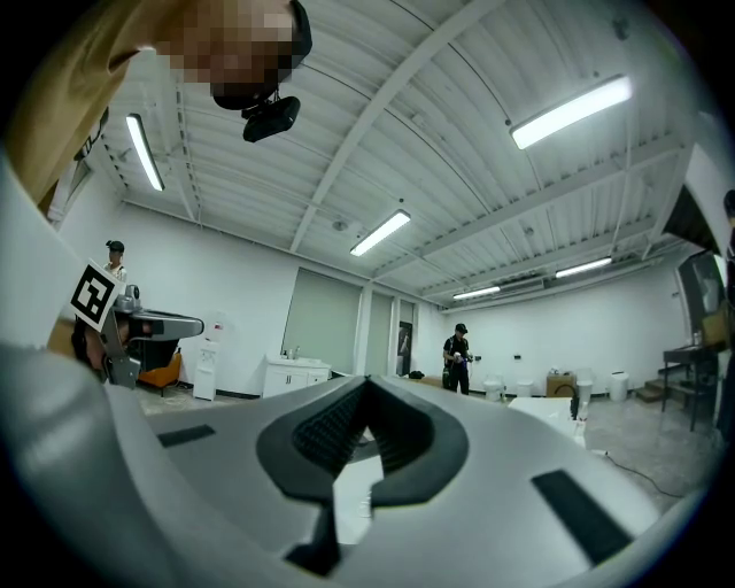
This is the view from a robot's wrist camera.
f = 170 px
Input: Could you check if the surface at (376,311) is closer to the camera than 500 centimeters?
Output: yes
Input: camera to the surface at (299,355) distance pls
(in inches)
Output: 114.2 inches.
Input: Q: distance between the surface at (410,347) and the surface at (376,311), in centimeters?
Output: My estimate is 144.9 centimeters.
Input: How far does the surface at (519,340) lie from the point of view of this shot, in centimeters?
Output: Depth: 317.0 centimeters.
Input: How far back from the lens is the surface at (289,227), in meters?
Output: 2.614 meters from the camera.
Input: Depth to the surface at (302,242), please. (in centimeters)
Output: Maybe 299.1 centimeters.
